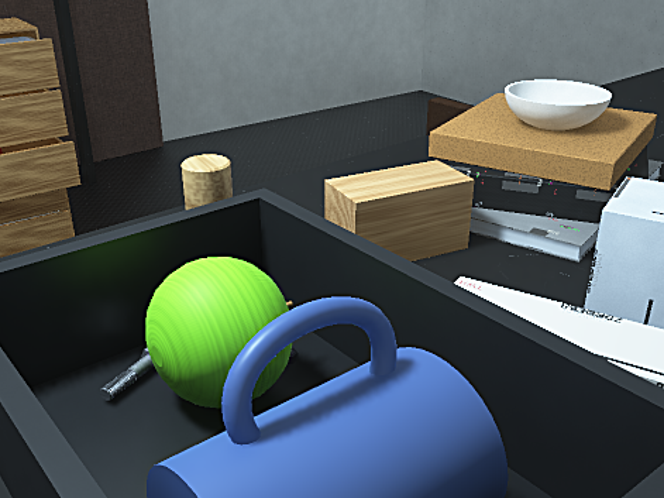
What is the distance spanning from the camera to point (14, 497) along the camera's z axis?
316mm

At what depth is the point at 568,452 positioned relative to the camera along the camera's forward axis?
307 millimetres

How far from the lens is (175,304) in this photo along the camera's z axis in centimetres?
34.2

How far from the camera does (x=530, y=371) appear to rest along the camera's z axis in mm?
311

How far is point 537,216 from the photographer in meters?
0.576

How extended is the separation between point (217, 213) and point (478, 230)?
0.234 metres

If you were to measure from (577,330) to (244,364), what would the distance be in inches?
8.20

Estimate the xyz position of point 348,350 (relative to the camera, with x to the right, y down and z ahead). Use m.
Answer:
(0.010, 0.059, 0.418)

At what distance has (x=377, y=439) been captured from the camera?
248 millimetres

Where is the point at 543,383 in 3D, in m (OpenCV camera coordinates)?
(0.089, 0.057, 0.308)

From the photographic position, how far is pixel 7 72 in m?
1.833

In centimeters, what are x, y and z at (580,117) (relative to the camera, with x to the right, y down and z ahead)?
(19.7, -10.4, 58.4)

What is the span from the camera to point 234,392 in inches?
9.32

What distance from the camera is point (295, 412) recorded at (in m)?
0.257
